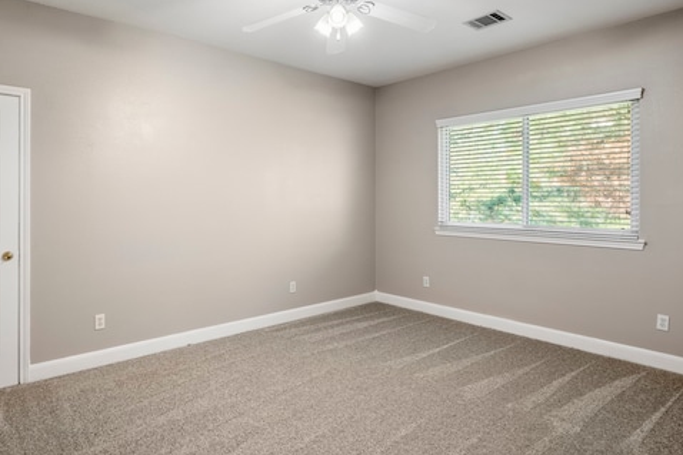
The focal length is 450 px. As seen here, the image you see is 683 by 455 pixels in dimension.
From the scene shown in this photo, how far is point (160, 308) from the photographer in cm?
389

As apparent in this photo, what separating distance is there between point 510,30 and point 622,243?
2013 millimetres

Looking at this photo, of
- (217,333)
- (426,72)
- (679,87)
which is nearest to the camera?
(679,87)

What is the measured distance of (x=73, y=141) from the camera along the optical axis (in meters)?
3.31

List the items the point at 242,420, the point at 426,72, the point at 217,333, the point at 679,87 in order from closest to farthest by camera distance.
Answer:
the point at 242,420 → the point at 679,87 → the point at 217,333 → the point at 426,72

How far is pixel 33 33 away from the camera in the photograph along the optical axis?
3.09 m

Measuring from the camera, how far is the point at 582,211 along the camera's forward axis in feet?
13.7

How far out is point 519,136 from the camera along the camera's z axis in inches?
180

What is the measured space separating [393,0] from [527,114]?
1.91 meters

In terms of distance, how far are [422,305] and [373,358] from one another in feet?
5.55

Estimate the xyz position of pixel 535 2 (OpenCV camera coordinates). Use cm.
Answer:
(141, -166, 334)

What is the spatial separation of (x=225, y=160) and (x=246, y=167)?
0.25m

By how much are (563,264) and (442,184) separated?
1.48 metres

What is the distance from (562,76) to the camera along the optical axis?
418cm

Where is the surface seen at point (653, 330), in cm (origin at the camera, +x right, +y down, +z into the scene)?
(247, 81, 382)

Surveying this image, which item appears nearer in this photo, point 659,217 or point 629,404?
point 629,404

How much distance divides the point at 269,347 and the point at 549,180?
3.03m

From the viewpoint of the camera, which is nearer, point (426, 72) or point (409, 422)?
point (409, 422)

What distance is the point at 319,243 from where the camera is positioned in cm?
523

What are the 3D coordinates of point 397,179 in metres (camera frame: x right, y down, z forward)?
(0.68, -0.60, 5.56)

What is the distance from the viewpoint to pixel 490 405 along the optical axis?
3038mm

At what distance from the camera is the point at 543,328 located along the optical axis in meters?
4.44
